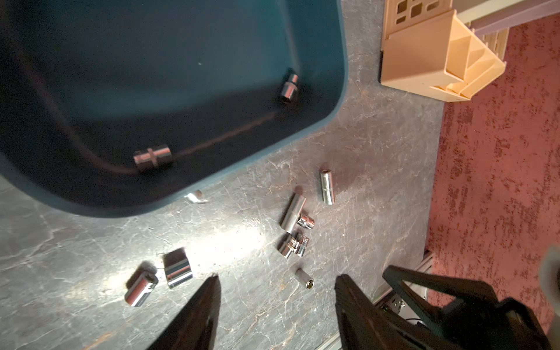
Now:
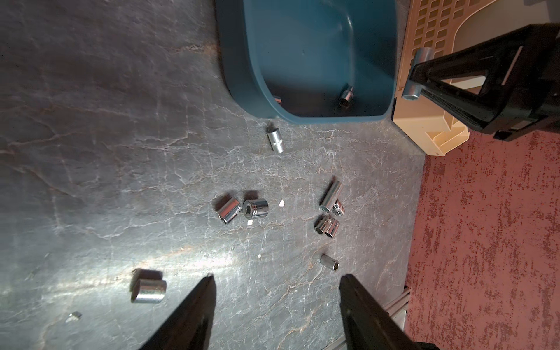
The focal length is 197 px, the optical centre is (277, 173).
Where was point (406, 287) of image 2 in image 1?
[428, 252]
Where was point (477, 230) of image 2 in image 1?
[515, 186]
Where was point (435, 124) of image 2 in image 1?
[436, 78]
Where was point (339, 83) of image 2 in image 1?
[277, 72]
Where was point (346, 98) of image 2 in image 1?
[288, 95]
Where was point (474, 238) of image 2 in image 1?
[510, 196]
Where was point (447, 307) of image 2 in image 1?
[475, 271]
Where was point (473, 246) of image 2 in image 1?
[509, 206]
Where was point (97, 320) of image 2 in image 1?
out of view
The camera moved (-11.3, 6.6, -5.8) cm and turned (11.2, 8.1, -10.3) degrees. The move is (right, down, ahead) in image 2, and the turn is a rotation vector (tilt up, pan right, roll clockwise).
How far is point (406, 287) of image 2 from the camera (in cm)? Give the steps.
Same point in image 1: (428, 252)
Lens distortion: small, but non-square pixels can throw off triangulation
Estimated depth: about 68.4 cm
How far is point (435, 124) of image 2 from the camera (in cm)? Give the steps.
Same point in image 1: (436, 78)
Lens distortion: small
With the camera's turn undone = (436, 78) rotated by (-11.2, -8.1, 10.3) degrees = (396, 151)
Shift in x = 396 - 435 = -39 px
Pixels from centre = 396 - 277 = 119 px
Depth = (focal length * move right - pixels from centre * move ahead) / shift = (197 * (-11.3) - 119 * (-5.8)) / (-39) = (-2226.1 - (-690.2)) / (-39) = -1535.9 / (-39) = 39.4 cm
